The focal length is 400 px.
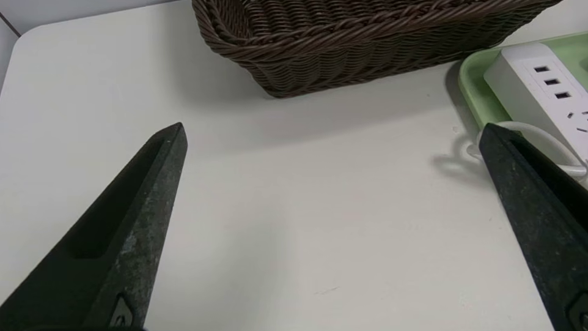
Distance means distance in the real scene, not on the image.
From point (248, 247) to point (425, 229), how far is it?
0.130m

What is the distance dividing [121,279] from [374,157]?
0.265m

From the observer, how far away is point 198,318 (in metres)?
0.274

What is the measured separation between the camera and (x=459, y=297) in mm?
266

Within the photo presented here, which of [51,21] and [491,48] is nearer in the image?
[491,48]

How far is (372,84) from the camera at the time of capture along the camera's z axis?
0.356 meters

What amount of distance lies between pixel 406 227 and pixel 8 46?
0.448 m

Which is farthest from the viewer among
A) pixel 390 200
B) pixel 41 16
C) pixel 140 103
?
pixel 41 16

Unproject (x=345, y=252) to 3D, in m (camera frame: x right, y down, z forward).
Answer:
(0.037, 0.062, 0.286)

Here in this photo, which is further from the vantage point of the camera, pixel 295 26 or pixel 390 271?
pixel 295 26

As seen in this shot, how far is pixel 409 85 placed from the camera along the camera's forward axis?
35.2cm

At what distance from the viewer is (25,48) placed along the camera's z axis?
418 millimetres

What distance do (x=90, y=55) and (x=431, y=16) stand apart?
33.8 cm

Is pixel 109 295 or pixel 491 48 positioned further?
pixel 491 48

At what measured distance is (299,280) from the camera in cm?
28.0

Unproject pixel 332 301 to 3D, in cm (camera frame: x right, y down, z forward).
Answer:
(2.7, 9.2, 27.1)

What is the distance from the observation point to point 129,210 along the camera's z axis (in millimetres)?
84

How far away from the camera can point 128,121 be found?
0.360 meters

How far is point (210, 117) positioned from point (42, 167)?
0.151 metres

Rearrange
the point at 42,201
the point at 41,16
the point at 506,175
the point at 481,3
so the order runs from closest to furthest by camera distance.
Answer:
the point at 506,175
the point at 481,3
the point at 42,201
the point at 41,16

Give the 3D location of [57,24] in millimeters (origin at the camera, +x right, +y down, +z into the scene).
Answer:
(-263, -158, 432)

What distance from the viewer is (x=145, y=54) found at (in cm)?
39.9
